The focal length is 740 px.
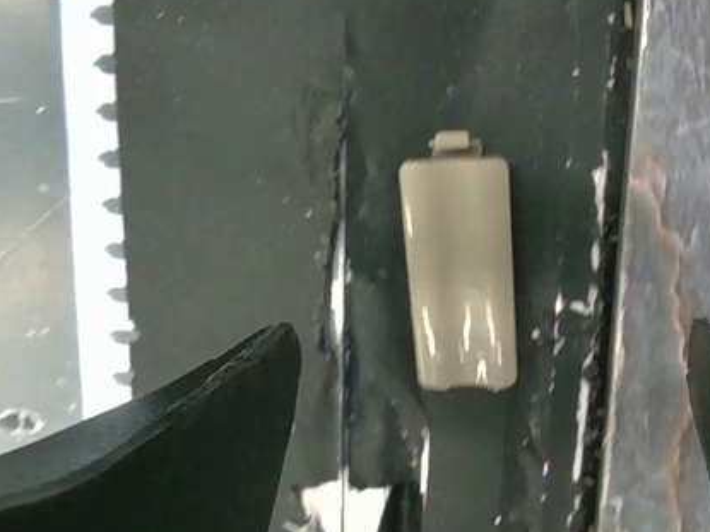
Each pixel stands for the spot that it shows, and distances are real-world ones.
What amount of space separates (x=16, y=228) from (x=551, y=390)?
0.446ft

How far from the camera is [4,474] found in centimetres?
8.4

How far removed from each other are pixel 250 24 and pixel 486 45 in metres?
0.05

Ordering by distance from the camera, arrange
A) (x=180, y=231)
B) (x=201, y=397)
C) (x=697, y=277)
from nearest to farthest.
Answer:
(x=201, y=397) < (x=697, y=277) < (x=180, y=231)

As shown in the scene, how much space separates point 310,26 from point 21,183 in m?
0.08

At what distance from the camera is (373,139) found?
0.17 meters

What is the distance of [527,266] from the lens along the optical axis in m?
0.17

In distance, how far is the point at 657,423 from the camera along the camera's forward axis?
17.1 cm

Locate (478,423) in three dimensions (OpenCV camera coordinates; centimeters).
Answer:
(3.1, 3.9, 18.1)

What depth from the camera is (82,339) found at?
0.20 m

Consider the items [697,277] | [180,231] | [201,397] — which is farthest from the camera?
[180,231]

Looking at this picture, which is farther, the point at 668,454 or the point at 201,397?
the point at 668,454

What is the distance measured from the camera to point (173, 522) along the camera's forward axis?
9.9cm

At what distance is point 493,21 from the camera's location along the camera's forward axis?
0.523 feet

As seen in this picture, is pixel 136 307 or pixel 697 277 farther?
pixel 136 307

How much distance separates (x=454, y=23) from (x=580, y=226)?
5.4 centimetres

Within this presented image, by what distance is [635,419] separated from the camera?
6.77 inches

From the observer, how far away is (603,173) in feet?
0.53

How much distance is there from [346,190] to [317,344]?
0.04 meters

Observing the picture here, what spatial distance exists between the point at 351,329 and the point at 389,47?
0.218 ft

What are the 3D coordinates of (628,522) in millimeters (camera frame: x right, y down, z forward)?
(69, 65, 178)

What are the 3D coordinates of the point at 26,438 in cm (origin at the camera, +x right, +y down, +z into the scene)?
(-8.2, 4.4, 20.8)

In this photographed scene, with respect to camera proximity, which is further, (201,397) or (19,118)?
(19,118)
